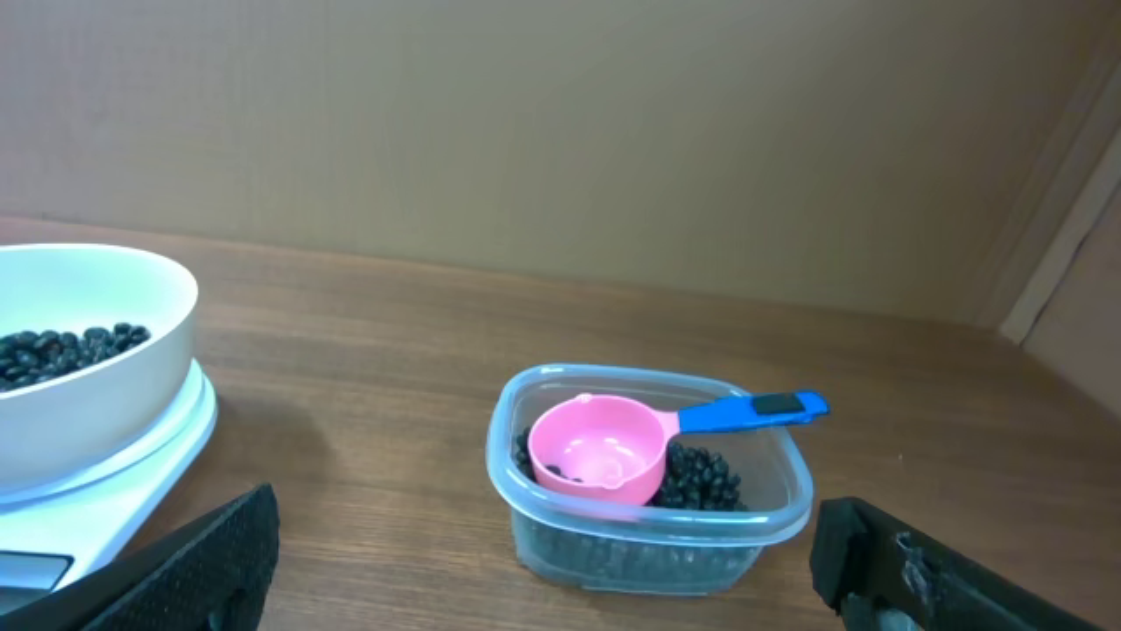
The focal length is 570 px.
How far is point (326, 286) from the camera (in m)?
0.547
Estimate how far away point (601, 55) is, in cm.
53.4
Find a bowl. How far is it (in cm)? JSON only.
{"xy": [76, 288], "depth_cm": 34.3}
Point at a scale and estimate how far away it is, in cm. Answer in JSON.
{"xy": [72, 517], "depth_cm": 26.3}
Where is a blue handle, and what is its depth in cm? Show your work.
Location: (792, 409)
Edges: (680, 419), (827, 404)
Span in the image = √((827 - 680)² + (419 - 404)²) = 148 px
Actual span ≈ 7.9 cm
Depth = focal length · actual span / span in the image = 570 · 7.9 / 148 = 30.4 cm
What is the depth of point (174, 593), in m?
0.069
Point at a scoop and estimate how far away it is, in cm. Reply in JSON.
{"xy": [601, 437], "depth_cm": 32.3}
